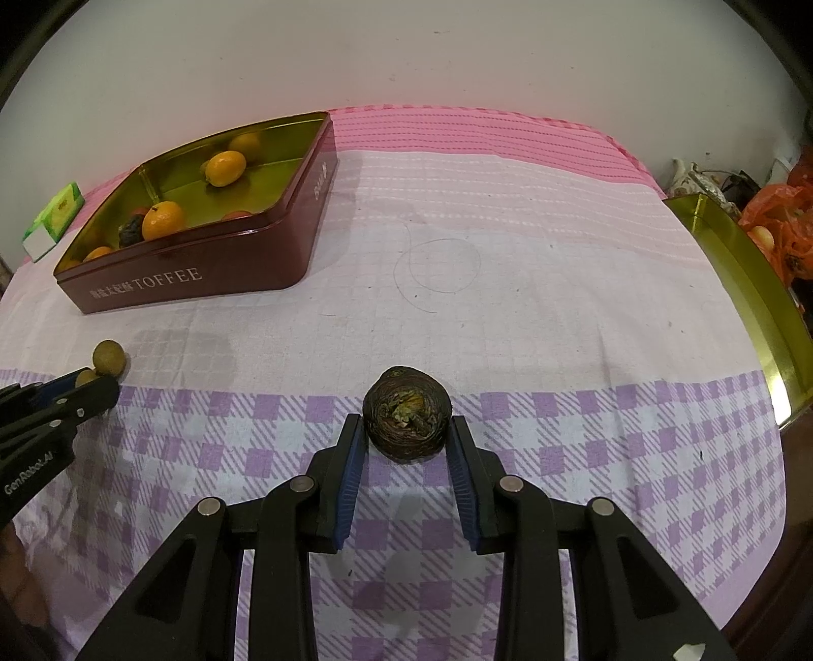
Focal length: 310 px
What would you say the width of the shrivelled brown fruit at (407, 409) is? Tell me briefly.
About 3.3 cm.
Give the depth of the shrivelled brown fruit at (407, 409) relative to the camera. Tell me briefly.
Roughly 11.1 cm.
